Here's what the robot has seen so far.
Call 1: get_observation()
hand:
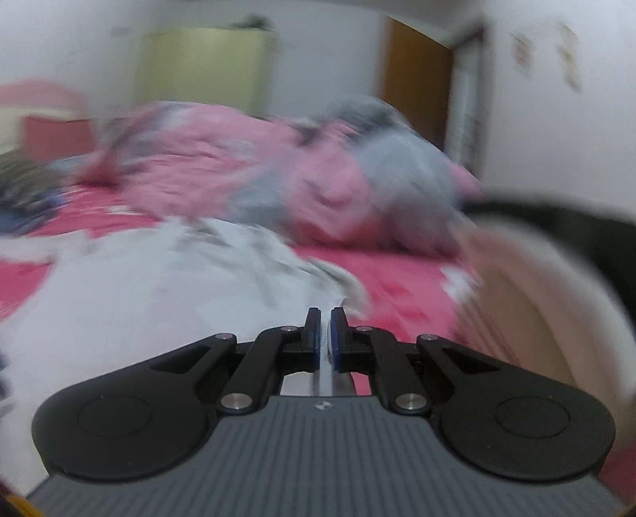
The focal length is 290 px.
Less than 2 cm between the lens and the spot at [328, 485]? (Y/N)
N

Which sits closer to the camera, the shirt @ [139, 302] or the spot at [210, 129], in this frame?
The shirt @ [139, 302] is nearer the lens.

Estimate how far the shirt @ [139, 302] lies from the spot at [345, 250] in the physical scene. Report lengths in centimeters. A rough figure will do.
Approximately 42 cm.

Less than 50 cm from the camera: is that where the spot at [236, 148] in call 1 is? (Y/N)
N

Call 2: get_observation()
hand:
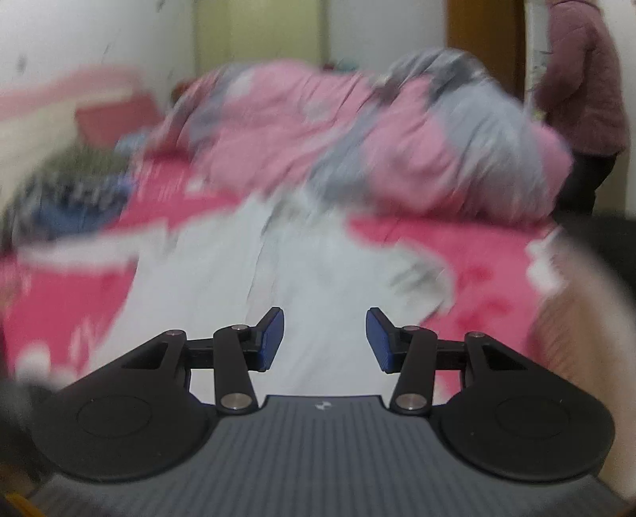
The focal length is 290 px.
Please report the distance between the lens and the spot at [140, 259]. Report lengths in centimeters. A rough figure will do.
49 cm.

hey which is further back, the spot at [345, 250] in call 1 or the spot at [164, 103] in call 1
My answer is the spot at [164, 103] in call 1.

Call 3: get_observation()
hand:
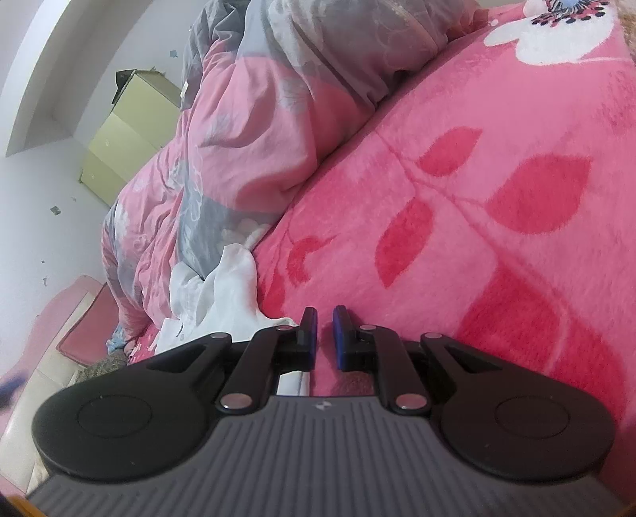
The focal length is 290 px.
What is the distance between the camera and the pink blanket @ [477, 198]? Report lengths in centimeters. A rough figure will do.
Looks like 13 cm.

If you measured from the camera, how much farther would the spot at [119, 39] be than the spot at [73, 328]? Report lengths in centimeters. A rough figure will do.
My estimate is 56 cm.

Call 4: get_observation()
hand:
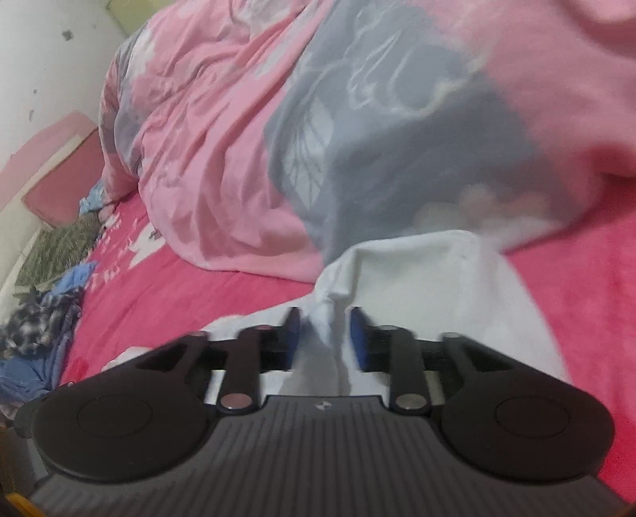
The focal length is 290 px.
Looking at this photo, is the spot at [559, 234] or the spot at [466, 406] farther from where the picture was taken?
My answer is the spot at [559, 234].

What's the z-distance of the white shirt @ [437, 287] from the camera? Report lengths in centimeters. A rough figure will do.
13 cm, roughly.

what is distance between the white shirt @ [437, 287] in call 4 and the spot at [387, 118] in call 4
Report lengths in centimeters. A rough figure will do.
I get 8 cm.

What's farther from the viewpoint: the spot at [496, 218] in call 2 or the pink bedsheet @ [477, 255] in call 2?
Looks like the spot at [496, 218] in call 2.

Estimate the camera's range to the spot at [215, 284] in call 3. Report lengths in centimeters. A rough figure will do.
34 cm from the camera.

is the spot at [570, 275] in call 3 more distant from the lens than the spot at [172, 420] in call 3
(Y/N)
Y

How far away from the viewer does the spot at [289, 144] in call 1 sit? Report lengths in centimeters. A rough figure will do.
88 cm.

